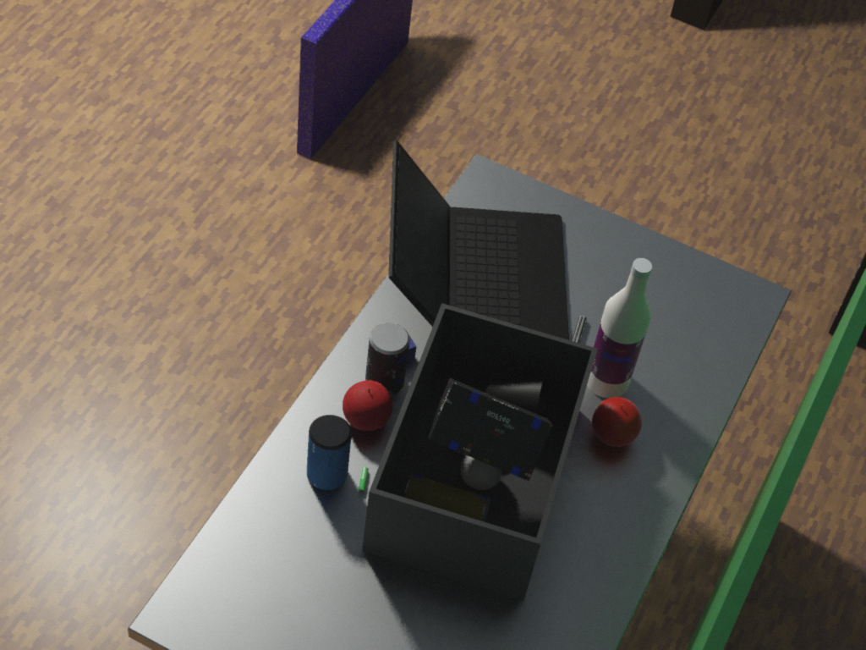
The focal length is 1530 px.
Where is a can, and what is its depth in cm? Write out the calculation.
Location: (328, 452)
Edge pixels: (308, 450), (349, 454)
Apparent size = sqrt((349 - 308)^2 + (454 - 450)^2) = 41 px
Real size ≈ 6.4 cm
Distance = focal length * real size / apparent size = 1530 * 6.4 / 41 = 238.8 cm
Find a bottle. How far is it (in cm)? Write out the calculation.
Location: (622, 334)
Edge pixels: (601, 321), (645, 334)
Apparent size = sqrt((645 - 601)^2 + (334 - 321)^2) = 46 px
Real size ≈ 7.5 cm
Distance = focal length * real size / apparent size = 1530 * 7.5 / 46 = 249.5 cm
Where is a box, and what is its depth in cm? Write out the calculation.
Location: (489, 429)
Edge pixels: (437, 408), (541, 451)
Apparent size = sqrt((541 - 437)^2 + (451 - 408)^2) = 113 px
Real size ≈ 17.3 cm
Distance = focal length * real size / apparent size = 1530 * 17.3 / 113 = 234.2 cm
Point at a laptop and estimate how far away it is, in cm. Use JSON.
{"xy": [474, 256], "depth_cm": 275.3}
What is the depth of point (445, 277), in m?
2.697
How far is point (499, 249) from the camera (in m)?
2.768
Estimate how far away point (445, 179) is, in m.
3.810
